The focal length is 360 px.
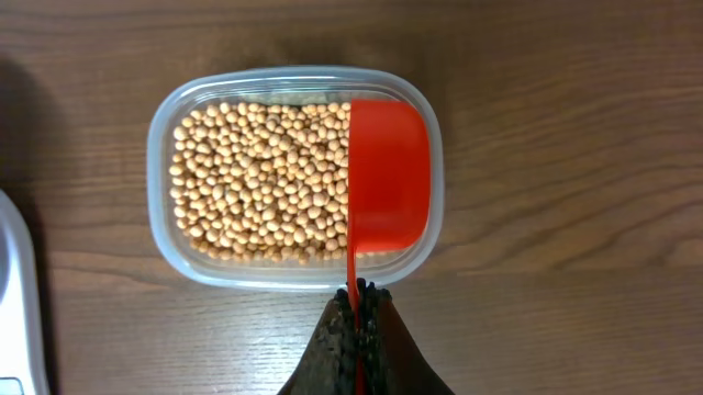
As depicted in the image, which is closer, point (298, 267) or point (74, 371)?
point (298, 267)

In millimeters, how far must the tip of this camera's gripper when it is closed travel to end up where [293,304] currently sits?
186

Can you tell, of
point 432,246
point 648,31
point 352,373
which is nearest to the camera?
point 352,373

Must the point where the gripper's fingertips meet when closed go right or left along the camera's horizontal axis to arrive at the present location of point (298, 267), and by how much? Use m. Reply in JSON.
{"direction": "left", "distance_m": 0.029}

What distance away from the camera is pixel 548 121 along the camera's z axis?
0.836ft

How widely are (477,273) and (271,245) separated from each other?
15.1 centimetres

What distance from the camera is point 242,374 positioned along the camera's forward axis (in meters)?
0.273

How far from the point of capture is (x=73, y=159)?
0.896 ft

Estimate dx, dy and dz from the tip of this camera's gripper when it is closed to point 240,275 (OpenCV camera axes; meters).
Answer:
(-0.060, 0.010, 0.102)

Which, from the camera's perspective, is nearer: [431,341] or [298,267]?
[298,267]

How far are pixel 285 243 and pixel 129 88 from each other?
0.179 m

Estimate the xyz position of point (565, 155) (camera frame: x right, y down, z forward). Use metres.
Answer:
(0.156, -0.029, 0.255)

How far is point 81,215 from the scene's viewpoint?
275 mm

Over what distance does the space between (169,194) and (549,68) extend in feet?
0.877

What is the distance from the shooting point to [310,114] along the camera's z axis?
0.728 feet

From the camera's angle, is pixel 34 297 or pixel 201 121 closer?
pixel 201 121

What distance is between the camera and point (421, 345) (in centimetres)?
26.5

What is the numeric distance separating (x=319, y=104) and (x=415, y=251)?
0.345ft

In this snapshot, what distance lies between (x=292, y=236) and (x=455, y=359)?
15.8cm

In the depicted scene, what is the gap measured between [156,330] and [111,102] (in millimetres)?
179

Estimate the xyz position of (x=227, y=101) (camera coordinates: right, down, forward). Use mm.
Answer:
(-70, -55, 206)

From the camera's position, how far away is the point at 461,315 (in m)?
0.263

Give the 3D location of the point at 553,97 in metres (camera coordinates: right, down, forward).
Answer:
(0.147, -0.071, 0.254)

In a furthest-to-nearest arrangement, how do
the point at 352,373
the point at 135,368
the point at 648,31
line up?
1. the point at 135,368
2. the point at 648,31
3. the point at 352,373

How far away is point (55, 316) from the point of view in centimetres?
27.9

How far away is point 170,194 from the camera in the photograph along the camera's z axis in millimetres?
202

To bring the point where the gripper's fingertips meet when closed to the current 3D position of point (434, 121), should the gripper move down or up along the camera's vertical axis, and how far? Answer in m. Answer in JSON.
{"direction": "up", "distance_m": 0.075}
